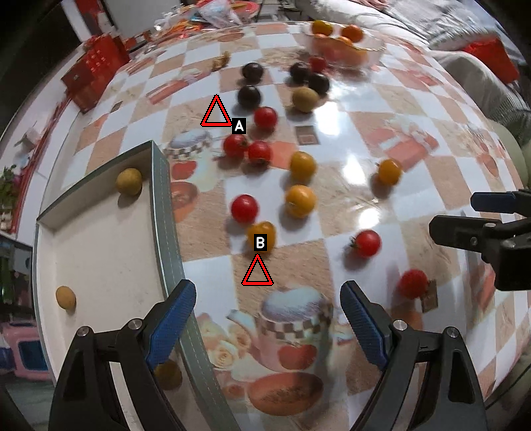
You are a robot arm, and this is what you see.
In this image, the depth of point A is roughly 19.0 centimeters.
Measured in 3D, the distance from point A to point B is 17.0 centimeters.
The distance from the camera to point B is 13.8 centimeters.
